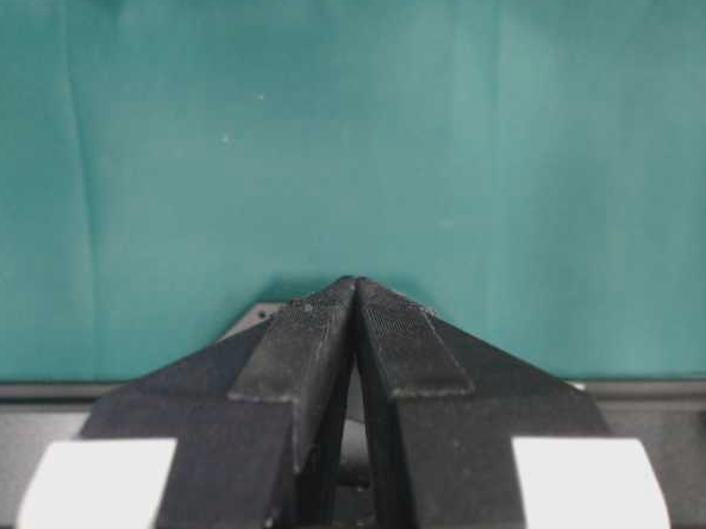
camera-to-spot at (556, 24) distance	12.3in
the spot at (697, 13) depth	12.3in
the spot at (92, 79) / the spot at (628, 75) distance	8.7in
